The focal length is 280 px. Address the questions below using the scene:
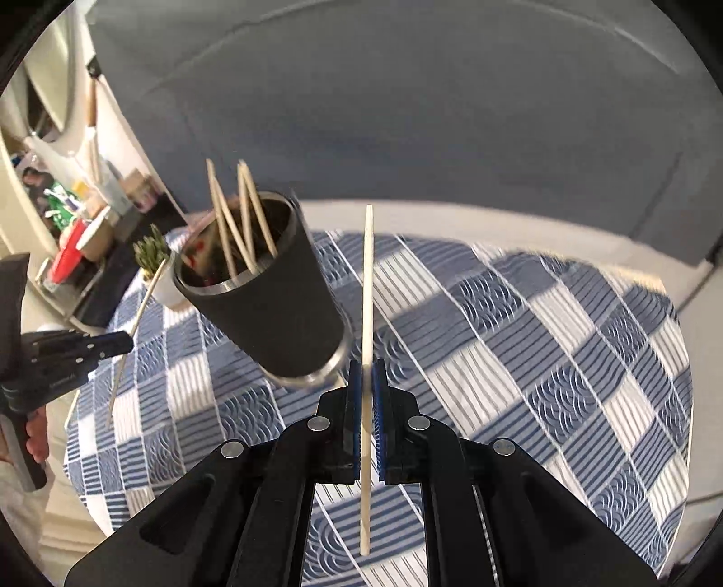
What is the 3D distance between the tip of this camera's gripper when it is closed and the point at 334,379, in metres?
0.16

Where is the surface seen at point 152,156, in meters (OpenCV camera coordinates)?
(-0.445, -0.308, 0.407)

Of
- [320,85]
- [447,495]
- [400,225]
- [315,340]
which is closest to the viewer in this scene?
[447,495]

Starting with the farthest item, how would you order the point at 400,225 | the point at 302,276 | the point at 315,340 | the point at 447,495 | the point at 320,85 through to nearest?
the point at 400,225 > the point at 320,85 > the point at 315,340 > the point at 302,276 > the point at 447,495

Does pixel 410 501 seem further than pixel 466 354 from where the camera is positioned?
No

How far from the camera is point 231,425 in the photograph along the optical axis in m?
0.26

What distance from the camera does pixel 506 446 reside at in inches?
2.51

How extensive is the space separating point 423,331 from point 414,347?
0.02m

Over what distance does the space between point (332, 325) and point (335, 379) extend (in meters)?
0.06

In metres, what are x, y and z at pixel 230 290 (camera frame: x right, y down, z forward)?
(-0.077, -0.006, 0.152)

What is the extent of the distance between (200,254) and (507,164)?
14.41 inches

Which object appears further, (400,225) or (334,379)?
(400,225)

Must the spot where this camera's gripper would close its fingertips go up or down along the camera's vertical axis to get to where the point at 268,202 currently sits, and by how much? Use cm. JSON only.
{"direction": "up", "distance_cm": 11.6}

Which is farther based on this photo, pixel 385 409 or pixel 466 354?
pixel 466 354

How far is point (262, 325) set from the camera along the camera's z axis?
0.19 m

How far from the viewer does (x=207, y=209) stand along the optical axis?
1.721 feet

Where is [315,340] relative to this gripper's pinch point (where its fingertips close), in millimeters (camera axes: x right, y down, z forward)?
(-41, -2, 110)

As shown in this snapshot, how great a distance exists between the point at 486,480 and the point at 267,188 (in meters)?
0.50

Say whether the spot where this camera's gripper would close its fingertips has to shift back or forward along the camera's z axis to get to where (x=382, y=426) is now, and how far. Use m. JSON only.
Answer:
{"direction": "back", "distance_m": 0.050}

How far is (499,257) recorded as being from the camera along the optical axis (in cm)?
32.7

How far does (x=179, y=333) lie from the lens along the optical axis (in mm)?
347

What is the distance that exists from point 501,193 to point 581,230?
0.518 feet

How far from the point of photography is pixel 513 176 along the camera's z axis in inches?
12.10

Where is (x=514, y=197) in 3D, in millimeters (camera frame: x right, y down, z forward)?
(220, -148, 335)

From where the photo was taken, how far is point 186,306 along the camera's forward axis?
0.37 m

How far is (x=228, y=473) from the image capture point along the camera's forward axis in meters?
0.06

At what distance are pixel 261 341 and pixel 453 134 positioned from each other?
31.7 centimetres
